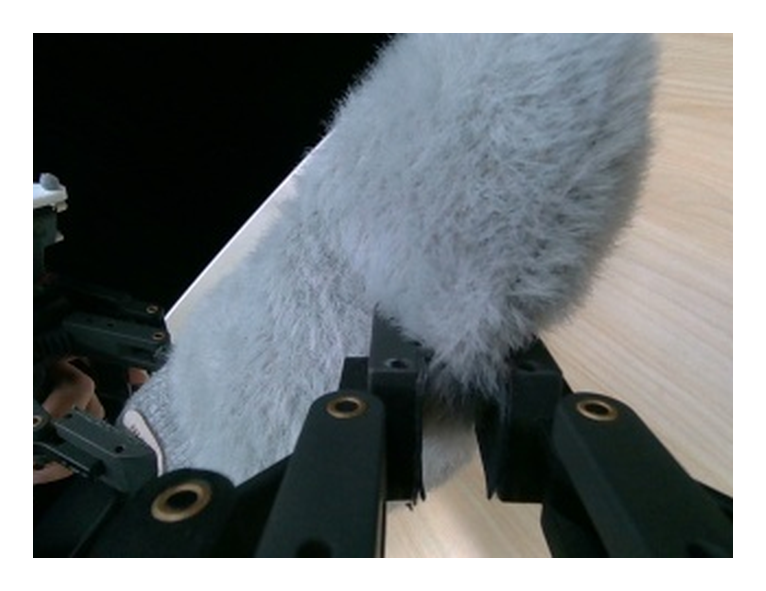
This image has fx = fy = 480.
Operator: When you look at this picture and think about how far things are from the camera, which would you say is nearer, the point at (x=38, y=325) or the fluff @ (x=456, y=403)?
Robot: That would be the fluff @ (x=456, y=403).
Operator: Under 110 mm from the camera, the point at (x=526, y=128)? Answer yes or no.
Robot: yes
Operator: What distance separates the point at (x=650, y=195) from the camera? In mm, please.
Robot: It's about 323 mm away.
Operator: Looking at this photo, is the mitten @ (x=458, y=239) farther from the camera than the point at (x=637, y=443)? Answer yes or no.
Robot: yes
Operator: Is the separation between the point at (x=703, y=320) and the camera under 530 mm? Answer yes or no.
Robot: yes
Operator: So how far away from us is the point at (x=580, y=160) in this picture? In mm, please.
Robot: 76 mm, roughly.
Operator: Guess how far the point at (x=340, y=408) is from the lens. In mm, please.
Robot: Its depth is about 72 mm.
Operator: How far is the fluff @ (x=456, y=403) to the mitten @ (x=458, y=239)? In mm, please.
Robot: Roughly 30 mm in a straight line.
